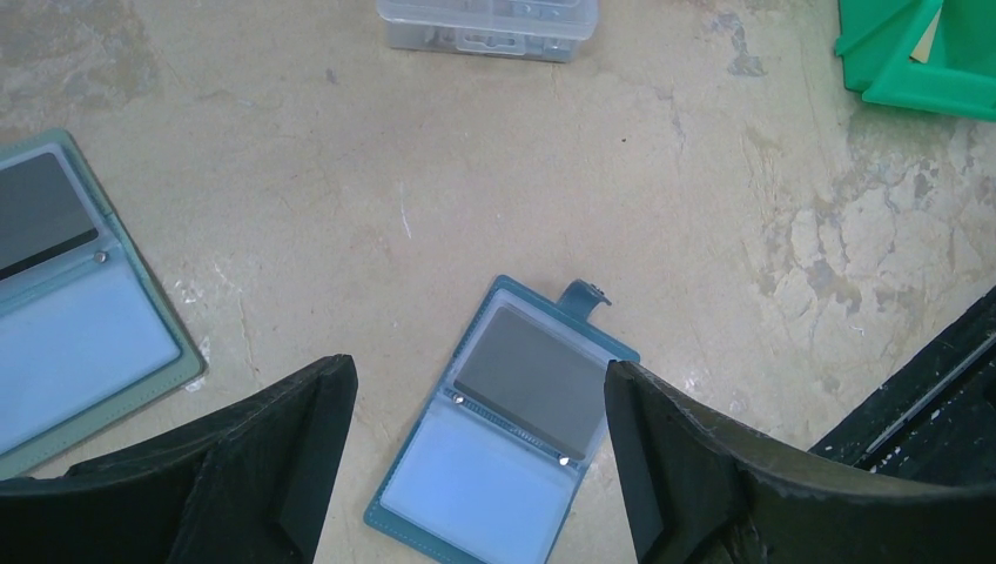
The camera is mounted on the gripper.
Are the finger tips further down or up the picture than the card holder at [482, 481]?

up

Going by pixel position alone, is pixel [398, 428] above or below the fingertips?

below

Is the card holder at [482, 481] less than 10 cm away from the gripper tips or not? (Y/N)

N

